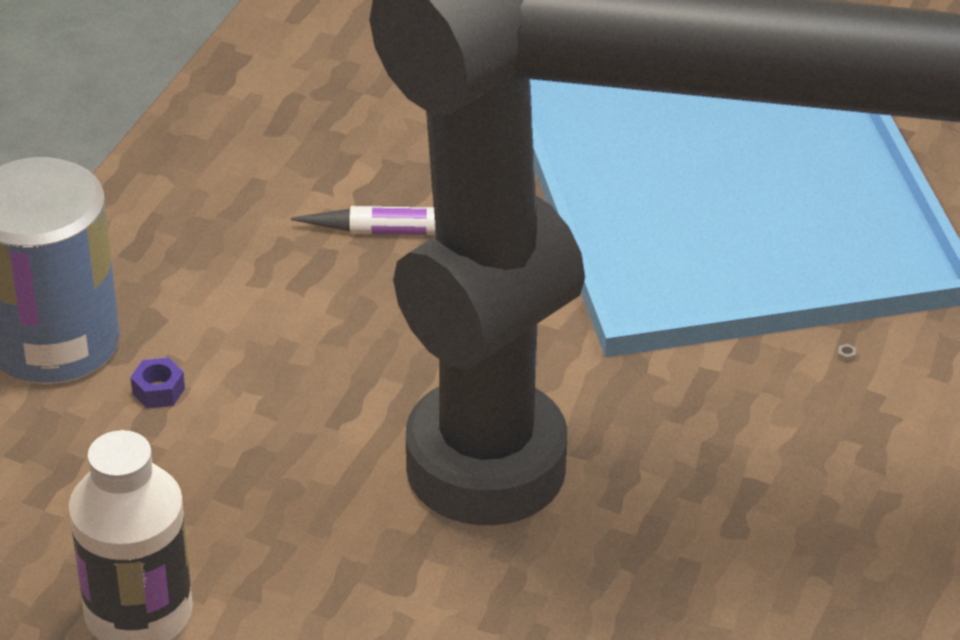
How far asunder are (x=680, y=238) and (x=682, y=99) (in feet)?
0.45

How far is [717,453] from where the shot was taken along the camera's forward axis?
1.38 m

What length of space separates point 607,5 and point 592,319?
0.33 metres

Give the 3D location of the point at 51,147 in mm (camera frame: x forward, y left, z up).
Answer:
(2583, 437, 176)

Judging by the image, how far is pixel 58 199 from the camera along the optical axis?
1.37m

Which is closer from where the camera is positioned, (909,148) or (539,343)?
(539,343)

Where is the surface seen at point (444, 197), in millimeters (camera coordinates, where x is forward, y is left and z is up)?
(1226, 17, 59)

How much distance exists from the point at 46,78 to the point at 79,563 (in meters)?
1.49

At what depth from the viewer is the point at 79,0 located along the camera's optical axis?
2.77 meters

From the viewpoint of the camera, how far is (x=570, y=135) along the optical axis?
5.201 feet

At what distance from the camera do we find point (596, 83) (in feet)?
3.87

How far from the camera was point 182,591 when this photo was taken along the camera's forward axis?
4.173ft

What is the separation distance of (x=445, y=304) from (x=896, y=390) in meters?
0.31

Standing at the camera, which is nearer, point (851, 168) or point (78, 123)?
point (851, 168)

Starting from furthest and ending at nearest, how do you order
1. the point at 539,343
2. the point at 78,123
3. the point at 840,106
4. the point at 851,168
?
1. the point at 78,123
2. the point at 851,168
3. the point at 539,343
4. the point at 840,106

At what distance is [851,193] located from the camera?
1546mm

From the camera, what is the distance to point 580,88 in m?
1.62
